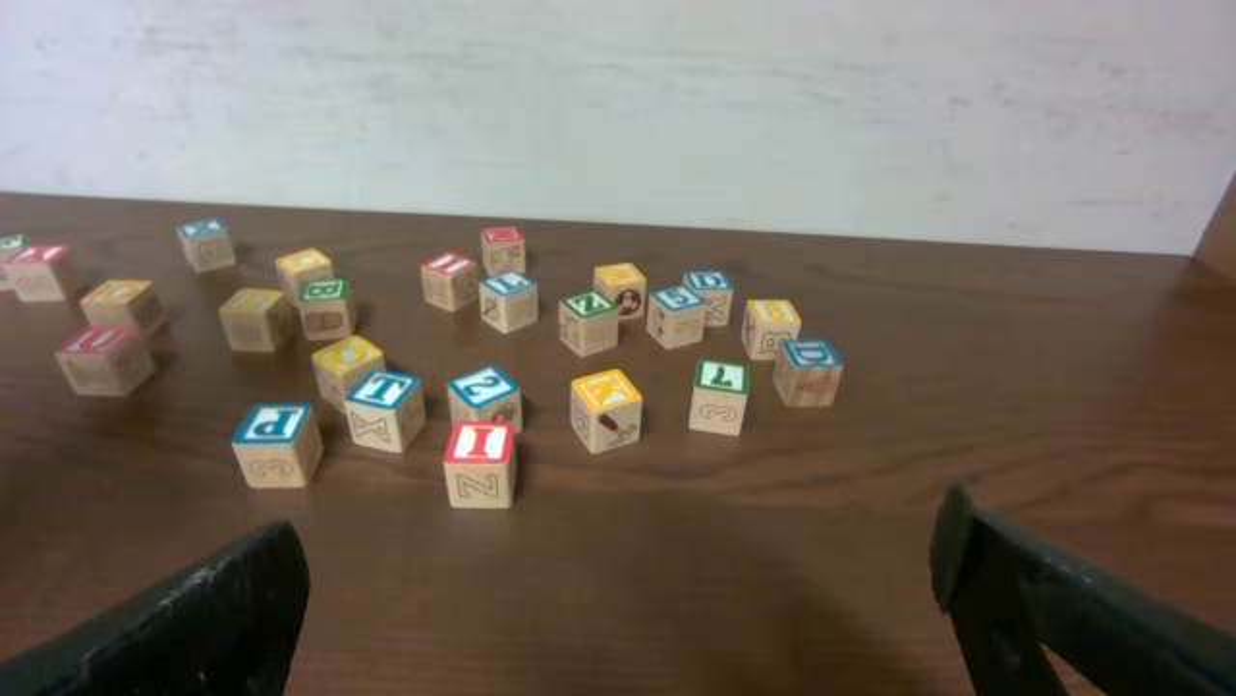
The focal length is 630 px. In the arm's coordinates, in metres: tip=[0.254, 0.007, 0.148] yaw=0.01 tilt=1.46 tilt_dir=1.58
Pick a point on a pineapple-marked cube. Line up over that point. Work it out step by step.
Pineapple-marked cube: pixel (389, 397)
Going straight down, the gripper lands: below the image
Offset right in the image ≈ -0.114 m
Offset up in the image ≈ 0.200 m
Image right, in the arm's axes = (cos(yaw), sin(yaw)) = (cos(0.01), sin(0.01)) = (1.000, 0.010)
Image up, in the arm's axes = (-sin(yaw), cos(yaw)) = (-0.010, 1.000)
Move = offset right × image right + offset up × image up = -0.114 × (1.000, 0.010) + 0.200 × (-0.010, 1.000) = (-0.116, 0.199) m
New position = tip + move = (0.254, 0.007) + (-0.116, 0.199) = (0.138, 0.206) m
Length of the move = √((-0.116)² + 0.199²) = 0.230 m
Already lined up (within 0.02 m)? 0.230 ≥ 0.02, so no
